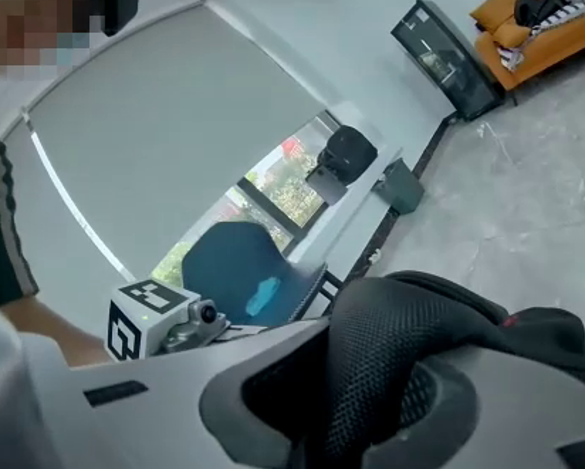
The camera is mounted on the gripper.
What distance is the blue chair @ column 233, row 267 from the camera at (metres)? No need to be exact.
about 1.0 m

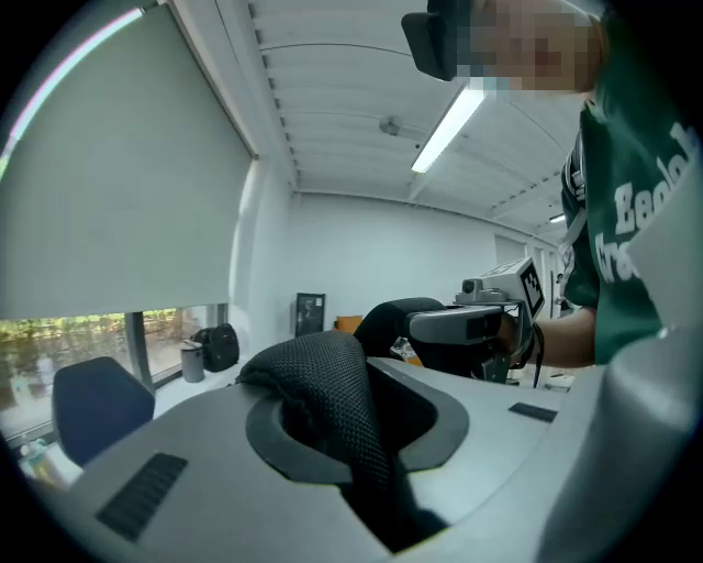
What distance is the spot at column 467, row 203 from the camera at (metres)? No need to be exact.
about 3.2 m

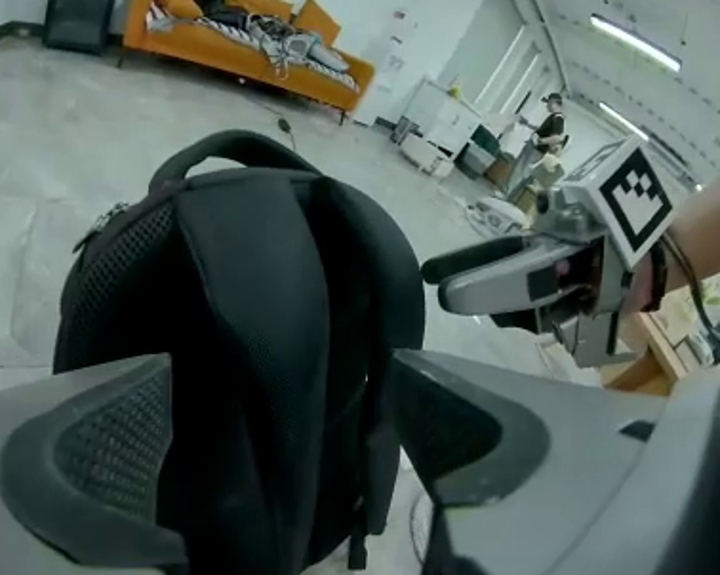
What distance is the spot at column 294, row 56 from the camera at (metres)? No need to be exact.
about 1.5 m

